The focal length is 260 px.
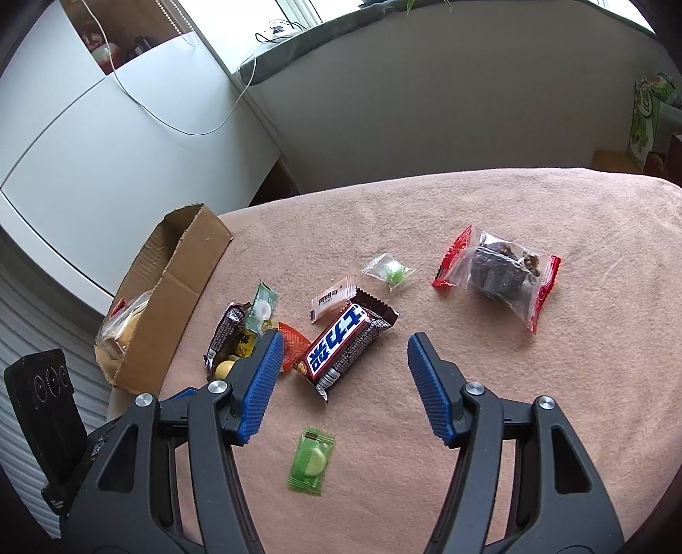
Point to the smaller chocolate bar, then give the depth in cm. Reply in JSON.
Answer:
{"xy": [341, 349], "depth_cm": 16.1}

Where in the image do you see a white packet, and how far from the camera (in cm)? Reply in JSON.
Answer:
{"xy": [333, 298], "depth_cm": 19.3}

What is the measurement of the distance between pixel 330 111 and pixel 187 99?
1.229 feet

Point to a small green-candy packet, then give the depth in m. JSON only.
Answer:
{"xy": [389, 272], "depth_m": 0.188}

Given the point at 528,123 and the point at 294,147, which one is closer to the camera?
the point at 528,123

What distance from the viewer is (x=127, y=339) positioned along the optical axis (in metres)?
0.205

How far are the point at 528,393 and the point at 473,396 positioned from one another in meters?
0.087

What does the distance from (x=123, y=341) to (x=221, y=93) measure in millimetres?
656

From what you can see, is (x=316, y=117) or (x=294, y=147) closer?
(x=316, y=117)

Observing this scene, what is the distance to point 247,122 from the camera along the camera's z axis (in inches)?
25.01

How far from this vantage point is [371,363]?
0.548 ft

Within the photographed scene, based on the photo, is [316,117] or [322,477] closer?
[322,477]

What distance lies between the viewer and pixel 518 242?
16.5 centimetres

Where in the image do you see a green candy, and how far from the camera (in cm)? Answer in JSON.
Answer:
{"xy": [311, 460], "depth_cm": 13.6}

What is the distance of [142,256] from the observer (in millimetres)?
347

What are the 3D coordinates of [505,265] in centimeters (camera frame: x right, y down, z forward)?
(9.7, -0.2, 13.5)

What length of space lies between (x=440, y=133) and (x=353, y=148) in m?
0.250

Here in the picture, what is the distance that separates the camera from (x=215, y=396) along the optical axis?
0.069 metres

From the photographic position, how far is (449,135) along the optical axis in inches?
22.46

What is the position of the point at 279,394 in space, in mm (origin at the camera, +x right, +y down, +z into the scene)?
(-48, 95, 180)

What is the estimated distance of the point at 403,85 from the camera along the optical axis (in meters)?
0.492
